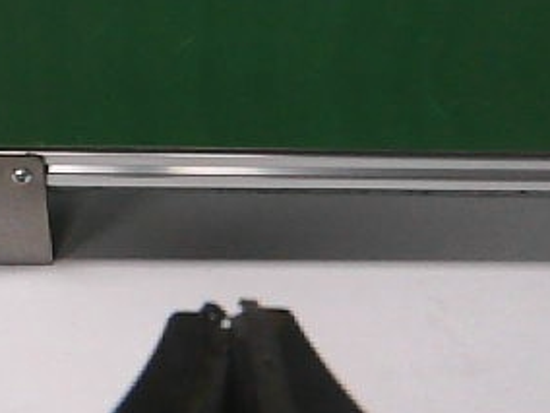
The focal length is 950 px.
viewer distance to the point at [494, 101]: 39.2 cm.
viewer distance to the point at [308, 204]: 43.9 cm.
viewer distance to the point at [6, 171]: 35.1 cm.
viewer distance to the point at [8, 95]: 36.5 cm.
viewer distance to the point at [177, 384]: 9.9 cm.
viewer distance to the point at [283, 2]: 42.0 cm.
